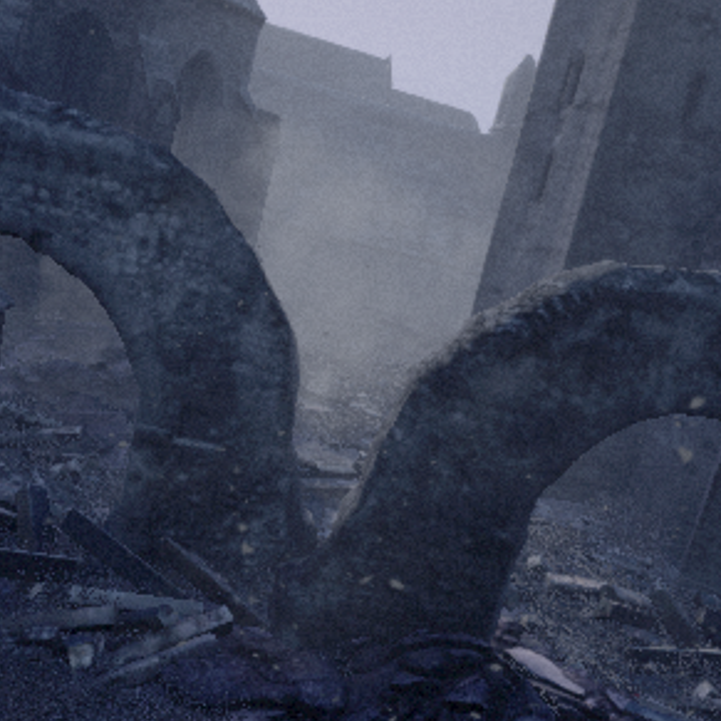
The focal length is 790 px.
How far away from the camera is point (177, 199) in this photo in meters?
6.99

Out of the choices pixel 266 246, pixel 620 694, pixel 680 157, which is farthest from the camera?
pixel 266 246

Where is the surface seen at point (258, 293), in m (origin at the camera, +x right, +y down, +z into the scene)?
(-0.91, -0.59, 7.24)

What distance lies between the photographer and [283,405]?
24.5ft

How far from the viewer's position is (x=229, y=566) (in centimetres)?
766

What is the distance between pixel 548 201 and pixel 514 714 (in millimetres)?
9930

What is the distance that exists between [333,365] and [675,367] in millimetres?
12559

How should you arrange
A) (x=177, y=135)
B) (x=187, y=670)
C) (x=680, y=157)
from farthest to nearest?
(x=177, y=135) → (x=680, y=157) → (x=187, y=670)

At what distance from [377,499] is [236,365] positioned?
6.00 feet

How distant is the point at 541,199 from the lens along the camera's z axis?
14134 mm

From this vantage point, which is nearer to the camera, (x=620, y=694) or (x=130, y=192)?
(x=130, y=192)

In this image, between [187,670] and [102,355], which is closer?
[187,670]

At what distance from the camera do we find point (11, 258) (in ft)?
47.9

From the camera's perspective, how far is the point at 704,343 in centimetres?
666

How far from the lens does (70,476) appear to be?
931 centimetres

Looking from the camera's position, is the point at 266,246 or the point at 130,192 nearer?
the point at 130,192

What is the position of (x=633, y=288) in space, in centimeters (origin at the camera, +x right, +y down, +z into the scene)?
(227, -58, 652)

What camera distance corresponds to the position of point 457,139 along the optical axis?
38.3 m

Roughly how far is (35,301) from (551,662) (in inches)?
451

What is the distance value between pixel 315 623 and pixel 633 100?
384 inches

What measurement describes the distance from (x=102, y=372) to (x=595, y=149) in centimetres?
841

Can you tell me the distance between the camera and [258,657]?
6154 mm

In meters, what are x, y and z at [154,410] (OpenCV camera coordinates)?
(-1.86, 0.46, 7.27)
